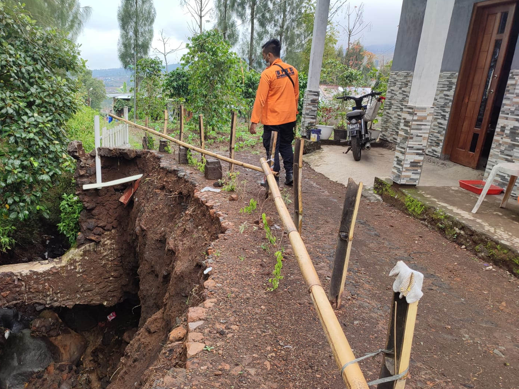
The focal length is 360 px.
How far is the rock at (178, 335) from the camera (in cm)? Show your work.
Endpoints: (169, 334), (185, 334)
Physical size ≈ 13.9 cm
Size in pixels = 185 - 169 = 16 px
Distance from the camera = focal length * physical size / size in pixels = 360 * 13.9 / 16 = 312.8 cm
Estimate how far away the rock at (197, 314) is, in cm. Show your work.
Endpoints: (187, 314), (205, 314)
Physical size ≈ 14.6 cm
Size in pixels = 205 - 187 = 18 px
Distance from the camera = focal length * physical size / size in pixels = 360 * 14.6 / 18 = 292.0 cm
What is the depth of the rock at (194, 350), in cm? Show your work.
Endpoints: (185, 345), (205, 345)
Physical size ≈ 14.0 cm
Size in pixels = 205 - 185 = 20 px
Distance from the camera = focal length * physical size / size in pixels = 360 * 14.0 / 20 = 252.0 cm
